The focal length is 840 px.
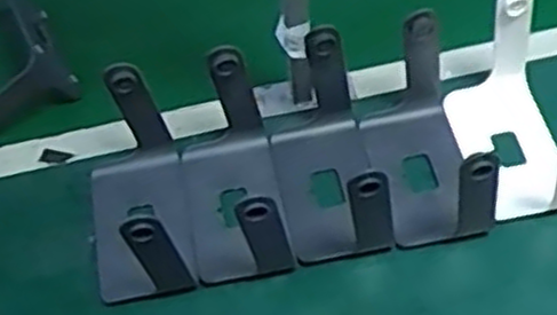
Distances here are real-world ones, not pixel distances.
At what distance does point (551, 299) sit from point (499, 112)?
0.648 ft

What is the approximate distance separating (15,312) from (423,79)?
1.386ft

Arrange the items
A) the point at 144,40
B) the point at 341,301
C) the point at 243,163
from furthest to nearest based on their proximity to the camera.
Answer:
the point at 144,40 > the point at 243,163 > the point at 341,301

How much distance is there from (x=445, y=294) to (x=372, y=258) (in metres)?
0.069

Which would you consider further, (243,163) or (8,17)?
(8,17)

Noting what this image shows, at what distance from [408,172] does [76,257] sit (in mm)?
317

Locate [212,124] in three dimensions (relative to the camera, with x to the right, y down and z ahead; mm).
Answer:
(-67, -34, 851)

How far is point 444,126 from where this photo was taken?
80.9 cm

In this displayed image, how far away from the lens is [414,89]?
0.822 meters

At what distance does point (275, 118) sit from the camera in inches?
32.74

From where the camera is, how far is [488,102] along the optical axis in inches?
32.57

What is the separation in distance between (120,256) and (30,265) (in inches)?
3.43

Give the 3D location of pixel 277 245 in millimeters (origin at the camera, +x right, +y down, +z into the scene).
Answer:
(-1, 77, 739)

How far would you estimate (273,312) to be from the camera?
713 mm

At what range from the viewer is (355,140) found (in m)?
0.811

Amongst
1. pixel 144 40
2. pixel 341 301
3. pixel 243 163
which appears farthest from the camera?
pixel 144 40

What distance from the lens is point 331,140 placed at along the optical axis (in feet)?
2.663

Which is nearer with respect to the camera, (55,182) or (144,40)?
(55,182)

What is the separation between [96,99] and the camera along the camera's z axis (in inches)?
34.15

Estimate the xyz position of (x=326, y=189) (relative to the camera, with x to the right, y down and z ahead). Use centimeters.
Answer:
(4.5, 3.0, 78.2)

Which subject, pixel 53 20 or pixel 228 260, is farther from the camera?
pixel 53 20

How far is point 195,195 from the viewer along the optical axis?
0.779 metres

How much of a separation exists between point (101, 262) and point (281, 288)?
16.6 cm
